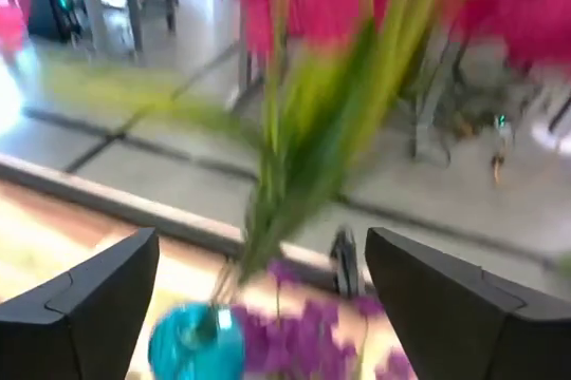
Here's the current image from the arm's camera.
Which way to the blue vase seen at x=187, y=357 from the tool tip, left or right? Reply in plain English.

Horizontally, the blue vase seen at x=187, y=357 is offset from the gripper to the left.

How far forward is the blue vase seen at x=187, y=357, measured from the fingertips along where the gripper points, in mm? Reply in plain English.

The fingertips would draw level with the blue vase seen at x=187, y=357 after a forward move of 58 millimeters.

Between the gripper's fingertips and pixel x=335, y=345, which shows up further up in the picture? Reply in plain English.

The gripper's fingertips are further up in the picture.

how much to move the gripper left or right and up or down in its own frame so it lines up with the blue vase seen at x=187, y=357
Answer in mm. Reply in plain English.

The sideways and vertical offset from the gripper's axis to the blue vase seen at x=187, y=357 is 40 millimeters left and 110 millimeters down.

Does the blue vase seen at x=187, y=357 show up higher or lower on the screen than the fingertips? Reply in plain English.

In the shot, the blue vase seen at x=187, y=357 appears lower than the fingertips.

